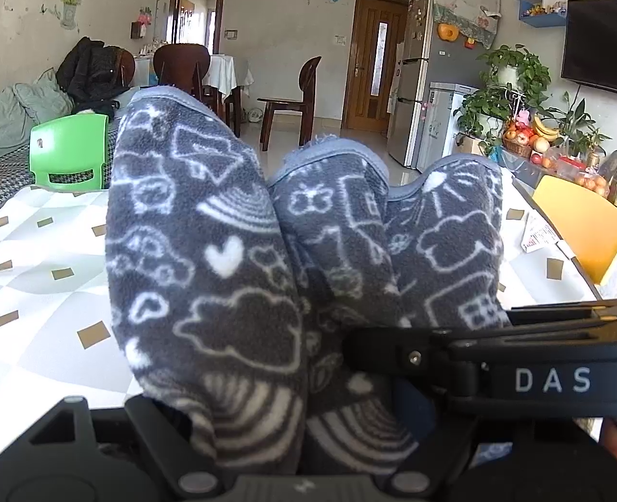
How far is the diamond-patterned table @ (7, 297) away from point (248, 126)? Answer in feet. Around 12ft.
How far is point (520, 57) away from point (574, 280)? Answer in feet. Around 6ft.
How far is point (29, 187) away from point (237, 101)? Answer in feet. Around 8ft.
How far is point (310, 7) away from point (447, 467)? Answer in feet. Around 16ft.
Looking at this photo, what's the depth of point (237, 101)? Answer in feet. Its depth is about 10ft.
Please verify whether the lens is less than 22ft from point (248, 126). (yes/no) yes
